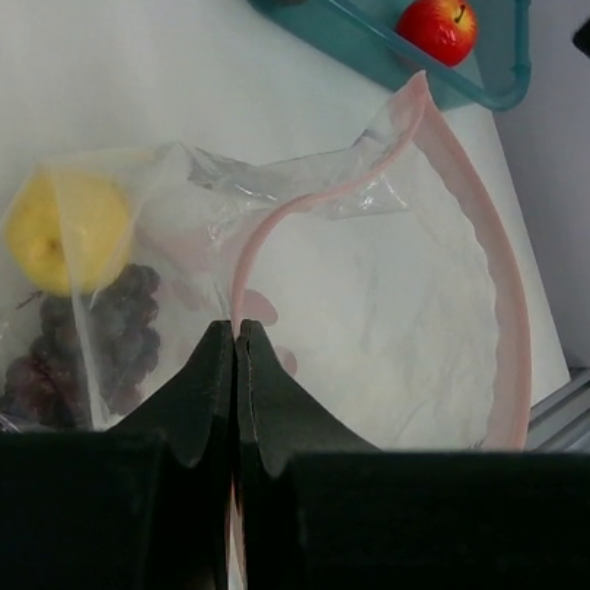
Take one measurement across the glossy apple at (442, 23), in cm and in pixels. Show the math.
Actual span ≈ 8.0 cm
Endpoints: (411, 2), (474, 46)
Span in the image = √((474 − 411)² + (46 − 2)²) = 77 px
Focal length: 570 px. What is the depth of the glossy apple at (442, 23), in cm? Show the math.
Depth = focal length × actual span / span in the image = 570 × 8.0 / 77 = 59.2 cm
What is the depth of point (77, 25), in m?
0.434
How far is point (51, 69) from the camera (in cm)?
41.7
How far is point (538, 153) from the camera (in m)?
0.716
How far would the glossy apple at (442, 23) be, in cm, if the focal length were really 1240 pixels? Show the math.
Depth = focal length × actual span / span in the image = 1240 × 8.0 / 77 = 128.8 cm
